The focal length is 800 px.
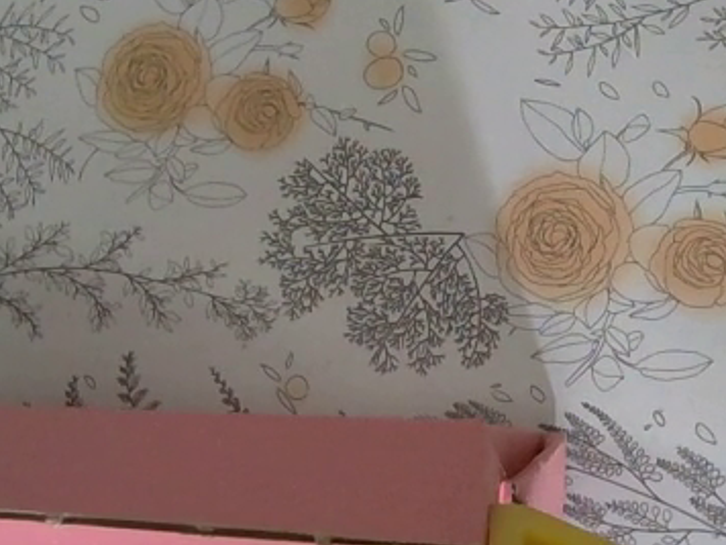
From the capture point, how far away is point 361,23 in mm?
261

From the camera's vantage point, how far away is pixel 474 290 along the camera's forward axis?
236mm

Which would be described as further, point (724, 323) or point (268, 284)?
point (268, 284)

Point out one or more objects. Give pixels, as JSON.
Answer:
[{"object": "box", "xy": [123, 537]}]

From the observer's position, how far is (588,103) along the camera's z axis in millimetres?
236

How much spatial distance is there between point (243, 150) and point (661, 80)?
0.440 feet

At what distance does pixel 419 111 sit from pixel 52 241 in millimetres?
129

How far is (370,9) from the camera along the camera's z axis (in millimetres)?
261

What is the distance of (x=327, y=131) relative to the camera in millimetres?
258

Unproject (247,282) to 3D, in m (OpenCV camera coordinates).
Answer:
(-0.035, 0.003, 0.256)

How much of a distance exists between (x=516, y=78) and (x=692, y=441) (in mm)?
120

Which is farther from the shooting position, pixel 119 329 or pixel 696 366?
pixel 119 329

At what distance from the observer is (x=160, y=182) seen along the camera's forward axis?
27.1cm

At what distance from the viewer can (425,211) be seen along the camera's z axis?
0.24 m

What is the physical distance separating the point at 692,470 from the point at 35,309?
0.21 meters

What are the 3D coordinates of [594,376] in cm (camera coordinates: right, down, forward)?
(6.6, 3.0, 22.2)

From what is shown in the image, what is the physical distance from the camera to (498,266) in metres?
0.23

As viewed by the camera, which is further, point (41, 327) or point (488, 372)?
point (41, 327)
